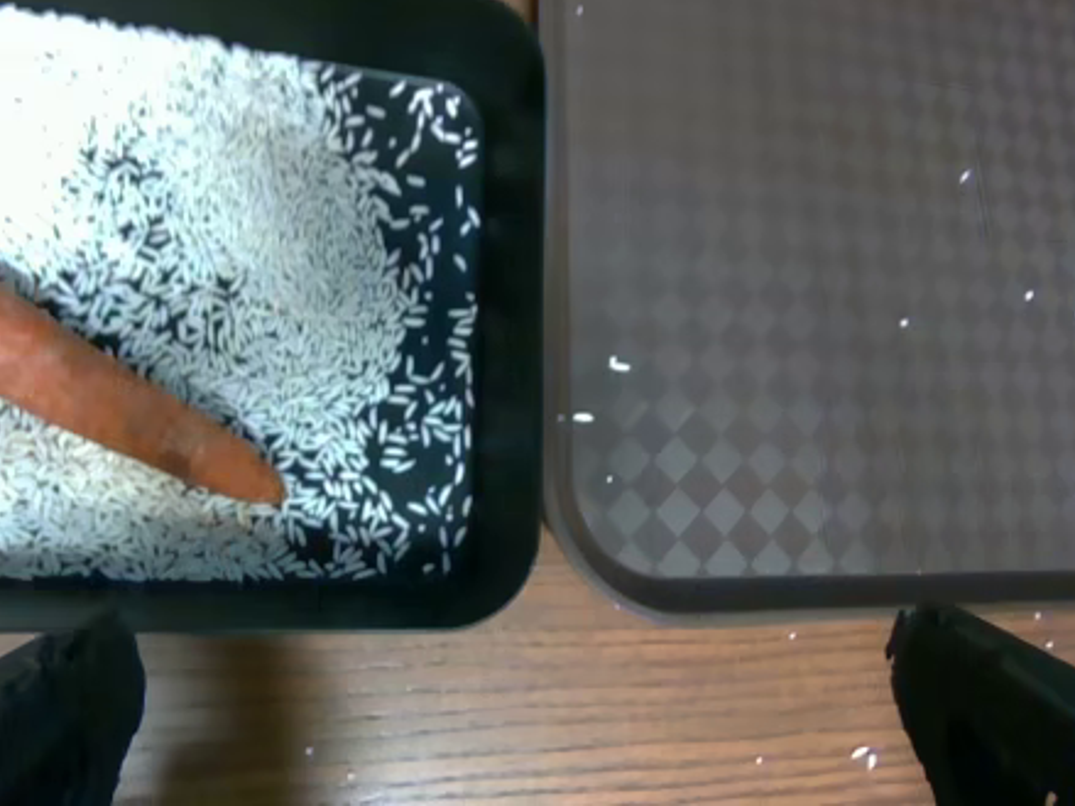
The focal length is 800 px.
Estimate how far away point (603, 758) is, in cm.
24.9
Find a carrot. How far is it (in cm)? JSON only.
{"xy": [40, 378], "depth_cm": 20.2}
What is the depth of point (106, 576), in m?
0.217
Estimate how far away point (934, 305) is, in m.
0.315
